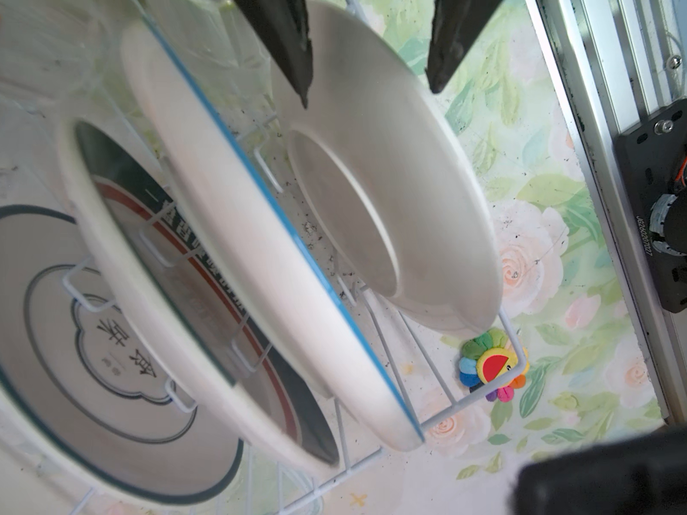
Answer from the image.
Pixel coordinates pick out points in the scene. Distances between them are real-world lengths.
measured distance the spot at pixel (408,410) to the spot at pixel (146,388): 16.8 centimetres
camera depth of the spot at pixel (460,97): 22.7 centimetres
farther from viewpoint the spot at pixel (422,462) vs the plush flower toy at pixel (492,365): the spot at pixel (422,462)
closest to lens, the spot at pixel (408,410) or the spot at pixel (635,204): the spot at pixel (408,410)
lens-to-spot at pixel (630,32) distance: 21.1 centimetres
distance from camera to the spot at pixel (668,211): 23.6 centimetres
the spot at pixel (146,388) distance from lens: 18.3 centimetres
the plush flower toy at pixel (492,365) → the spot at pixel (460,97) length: 24.1 centimetres
